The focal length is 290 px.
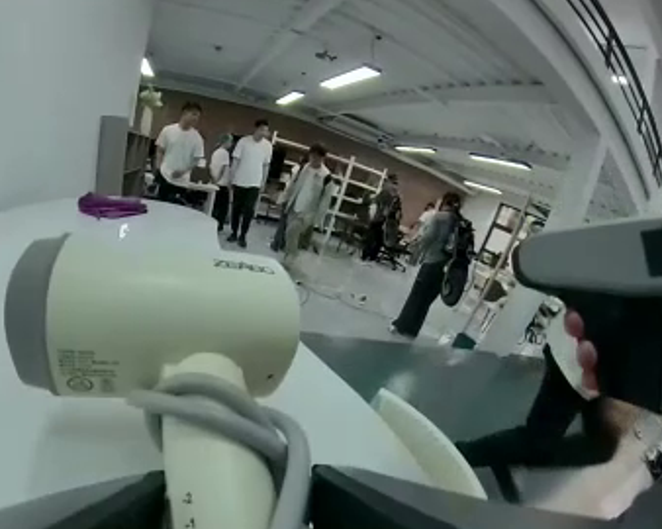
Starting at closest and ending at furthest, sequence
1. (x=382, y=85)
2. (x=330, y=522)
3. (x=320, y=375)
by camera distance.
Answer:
(x=330, y=522) < (x=320, y=375) < (x=382, y=85)

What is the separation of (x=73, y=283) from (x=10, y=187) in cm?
77.9

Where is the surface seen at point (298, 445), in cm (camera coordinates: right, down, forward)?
(-0.7, 5.4, 7.8)

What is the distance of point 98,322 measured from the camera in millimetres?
75

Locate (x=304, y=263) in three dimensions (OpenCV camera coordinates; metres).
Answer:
(-0.401, -0.022, 4.648)

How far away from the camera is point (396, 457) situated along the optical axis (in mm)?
222

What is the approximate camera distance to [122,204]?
0.59 metres

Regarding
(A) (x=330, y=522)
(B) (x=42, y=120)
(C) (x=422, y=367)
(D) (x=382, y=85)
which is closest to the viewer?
(A) (x=330, y=522)

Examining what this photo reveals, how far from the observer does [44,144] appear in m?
0.59

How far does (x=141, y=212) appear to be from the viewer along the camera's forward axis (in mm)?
641

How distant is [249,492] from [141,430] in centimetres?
14.1

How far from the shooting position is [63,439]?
109mm

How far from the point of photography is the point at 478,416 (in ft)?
6.07

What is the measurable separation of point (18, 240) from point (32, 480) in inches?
17.55

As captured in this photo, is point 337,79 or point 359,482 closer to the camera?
point 359,482

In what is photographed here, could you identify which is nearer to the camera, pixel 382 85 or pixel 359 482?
pixel 359 482

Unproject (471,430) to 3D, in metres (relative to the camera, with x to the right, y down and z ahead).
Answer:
(0.926, 0.960, 1.675)

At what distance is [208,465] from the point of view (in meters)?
0.06

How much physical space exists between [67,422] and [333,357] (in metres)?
1.79

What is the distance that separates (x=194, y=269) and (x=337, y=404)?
0.21m

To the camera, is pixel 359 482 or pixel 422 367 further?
pixel 422 367

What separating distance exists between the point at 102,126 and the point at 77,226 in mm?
1075

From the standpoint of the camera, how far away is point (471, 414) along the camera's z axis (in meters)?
1.83
